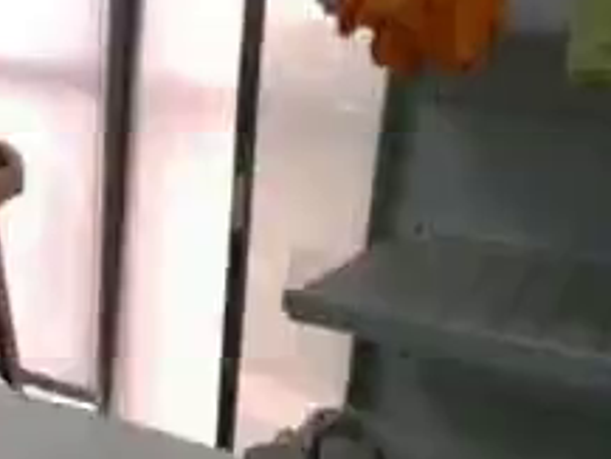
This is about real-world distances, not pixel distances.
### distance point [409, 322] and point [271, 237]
77 centimeters.

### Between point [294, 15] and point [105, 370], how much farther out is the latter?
34 centimeters.

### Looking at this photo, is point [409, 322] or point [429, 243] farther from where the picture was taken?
Point [429, 243].

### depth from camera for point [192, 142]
187 centimeters.

